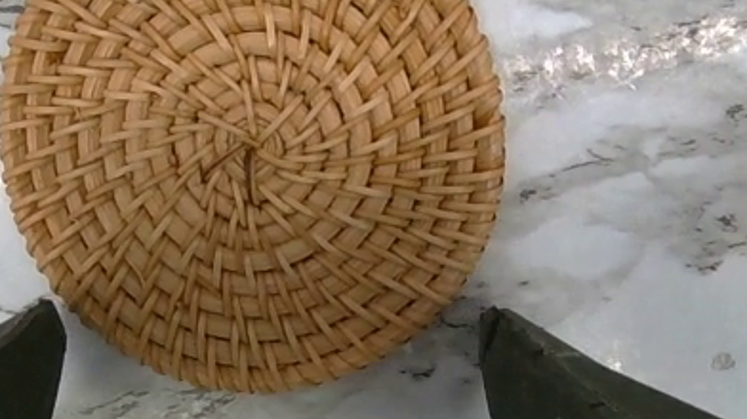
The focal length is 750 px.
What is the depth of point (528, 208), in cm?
14.7
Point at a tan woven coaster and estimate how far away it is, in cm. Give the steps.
Position in the image: (252, 126)
Endpoints: (22, 229), (479, 33)
Span in the image = sqrt((479 - 22)^2 + (229 - 33)^2) = 497 px
True span ≈ 9.5 cm
Distance = focal length * true span / span in the image = 750 * 9.5 / 497 = 14.3 cm
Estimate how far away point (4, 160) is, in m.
0.145
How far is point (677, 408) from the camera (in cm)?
9.3
